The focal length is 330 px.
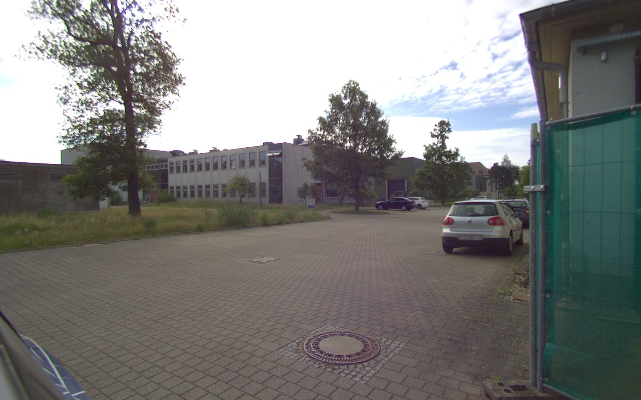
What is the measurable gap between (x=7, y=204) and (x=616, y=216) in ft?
107

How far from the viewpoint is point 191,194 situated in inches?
2072

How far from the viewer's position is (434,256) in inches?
341

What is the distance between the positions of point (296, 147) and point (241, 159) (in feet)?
27.1

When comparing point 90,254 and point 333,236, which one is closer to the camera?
point 90,254

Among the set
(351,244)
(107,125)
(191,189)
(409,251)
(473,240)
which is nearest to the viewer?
(473,240)

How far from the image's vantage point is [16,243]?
9.74m

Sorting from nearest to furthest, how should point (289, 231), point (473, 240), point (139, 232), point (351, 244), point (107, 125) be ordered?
1. point (473, 240)
2. point (351, 244)
3. point (139, 232)
4. point (289, 231)
5. point (107, 125)

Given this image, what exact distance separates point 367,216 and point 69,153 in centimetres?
2106

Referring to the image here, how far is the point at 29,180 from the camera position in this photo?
25.1 m

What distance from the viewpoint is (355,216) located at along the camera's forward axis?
26726 millimetres

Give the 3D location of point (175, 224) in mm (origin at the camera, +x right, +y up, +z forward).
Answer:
(-6636, -1184, 15751)

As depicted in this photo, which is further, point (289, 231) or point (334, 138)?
point (334, 138)

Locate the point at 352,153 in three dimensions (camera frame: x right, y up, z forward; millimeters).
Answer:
(3272, 3874, 29517)

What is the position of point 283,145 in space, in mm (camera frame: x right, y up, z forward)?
(-3884, 6344, 41031)

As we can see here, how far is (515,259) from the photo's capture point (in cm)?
801

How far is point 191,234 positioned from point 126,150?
8.46m

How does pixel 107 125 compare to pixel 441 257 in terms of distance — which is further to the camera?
pixel 107 125

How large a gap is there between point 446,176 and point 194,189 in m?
41.2

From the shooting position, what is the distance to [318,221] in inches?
818

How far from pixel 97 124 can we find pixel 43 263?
1672 cm

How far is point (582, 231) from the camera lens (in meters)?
2.16

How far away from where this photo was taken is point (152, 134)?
934 inches
